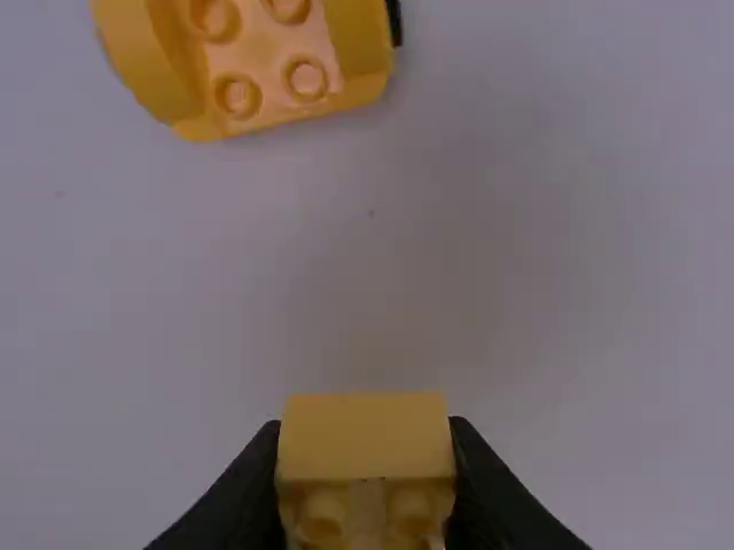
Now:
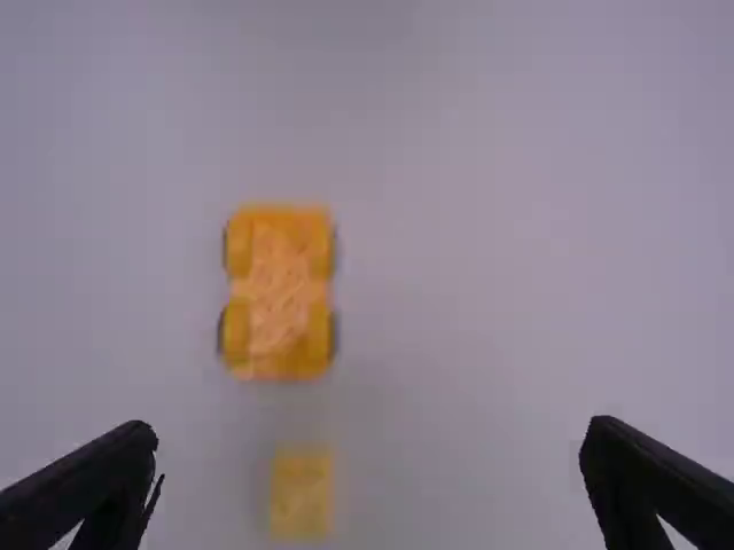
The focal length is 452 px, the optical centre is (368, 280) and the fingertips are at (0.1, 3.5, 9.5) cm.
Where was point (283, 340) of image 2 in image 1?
[263, 31]
